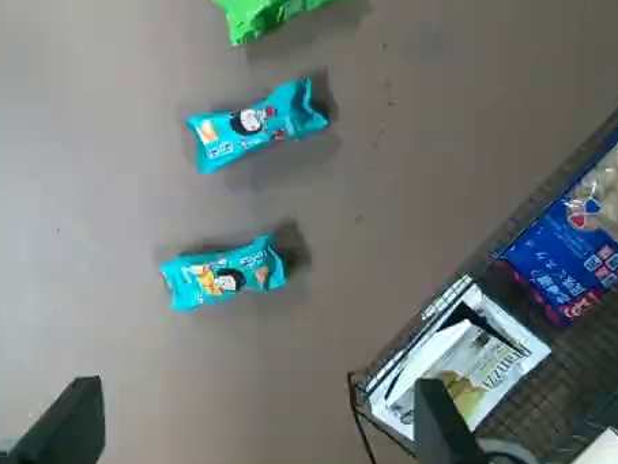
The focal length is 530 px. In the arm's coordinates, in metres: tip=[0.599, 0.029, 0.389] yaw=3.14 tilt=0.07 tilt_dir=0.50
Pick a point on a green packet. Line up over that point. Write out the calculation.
Green packet: at (257, 4)
Going straight down, the gripper lands at: (307, 196)
Offset right in the picture ≈ -0.042 m
Offset up in the picture ≈ 0.180 m
Picture right, in the arm's axes = (cos(yaw), sin(yaw)) = (cos(3.14), sin(3.14)) = (-1.000, 0.002)
Picture up, in the arm's axes = (-sin(yaw), cos(yaw)) = (-0.002, -1.000)
Move = offset right × picture right + offset up × picture up = -0.042 × (-1.000, 0.002) + 0.180 × (-0.002, -1.000) = (0.042, -0.180) m
Target = tip + move = (0.599, 0.029) + (0.042, -0.180) = (0.641, -0.151) m
Distance to move = √(0.042² + (-0.180)²) = 0.185 m
Lined up already (within 0.02 m)? 0.185 ≥ 0.02, so no
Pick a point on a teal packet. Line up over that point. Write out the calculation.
Teal packet: at (228, 135)
Going straight down, the gripper lands at: (307, 196)
Offset right in the picture ≈ -0.072 m
Offset up in the picture ≈ 0.063 m
Picture right, in the arm's axes = (cos(yaw), sin(yaw)) = (cos(3.14), sin(3.14)) = (-1.000, 0.002)
Picture up, in the arm's axes = (-sin(yaw), cos(yaw)) = (-0.002, -1.000)
Move = offset right × picture right + offset up × picture up = -0.072 × (-1.000, 0.002) + 0.063 × (-0.002, -1.000) = (0.072, -0.063) m
Target = tip + move = (0.599, 0.029) + (0.072, -0.063) = (0.671, -0.034) m
Distance to move = √(0.072² + (-0.063)²) = 0.096 m
Lined up already (within 0.02 m)? 0.096 ≥ 0.02, so no
